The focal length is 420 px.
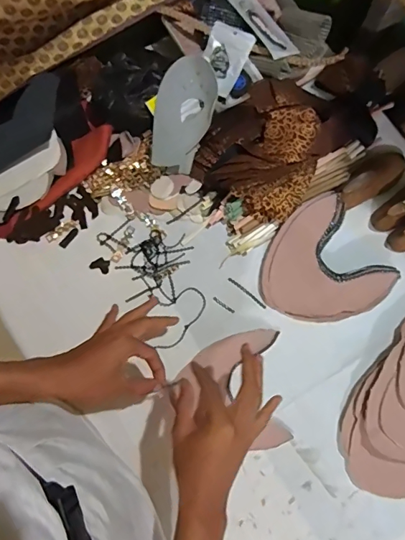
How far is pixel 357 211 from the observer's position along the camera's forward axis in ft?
2.203

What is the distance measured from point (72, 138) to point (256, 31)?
0.336 meters

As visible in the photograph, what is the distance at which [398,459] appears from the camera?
563 mm

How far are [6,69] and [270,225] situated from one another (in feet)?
1.668

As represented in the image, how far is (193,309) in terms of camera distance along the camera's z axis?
63.7 centimetres

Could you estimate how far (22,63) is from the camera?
66.4cm

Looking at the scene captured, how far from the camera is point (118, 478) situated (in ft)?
1.529

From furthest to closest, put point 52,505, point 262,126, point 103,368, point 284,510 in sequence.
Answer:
point 262,126 > point 284,510 > point 103,368 > point 52,505

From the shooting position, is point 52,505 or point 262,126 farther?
point 262,126

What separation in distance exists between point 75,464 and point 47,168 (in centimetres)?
44.6

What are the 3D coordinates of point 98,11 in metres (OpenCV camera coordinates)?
(-0.162, -0.405, 0.664)

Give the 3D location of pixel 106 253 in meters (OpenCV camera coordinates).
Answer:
(-0.148, -0.026, 0.656)

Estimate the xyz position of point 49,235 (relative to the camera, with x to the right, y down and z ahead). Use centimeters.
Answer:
(-23.7, -5.4, 65.5)

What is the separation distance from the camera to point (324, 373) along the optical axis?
0.619 m

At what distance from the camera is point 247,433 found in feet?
1.494

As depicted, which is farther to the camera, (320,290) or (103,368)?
(320,290)

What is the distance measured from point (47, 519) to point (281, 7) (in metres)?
0.758

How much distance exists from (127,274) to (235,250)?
169 mm

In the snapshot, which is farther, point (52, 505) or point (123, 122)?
point (123, 122)

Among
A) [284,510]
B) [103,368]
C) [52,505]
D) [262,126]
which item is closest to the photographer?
[52,505]

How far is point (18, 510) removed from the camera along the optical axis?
1.023 feet

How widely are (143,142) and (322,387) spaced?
0.458 metres

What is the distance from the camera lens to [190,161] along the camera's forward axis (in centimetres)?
66.2
